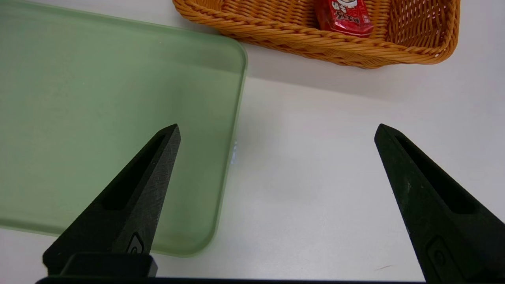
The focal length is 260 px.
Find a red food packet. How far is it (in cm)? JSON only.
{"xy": [346, 16], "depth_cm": 28.2}
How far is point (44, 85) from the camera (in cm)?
31.3
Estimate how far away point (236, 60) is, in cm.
33.3
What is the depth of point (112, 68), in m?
0.32
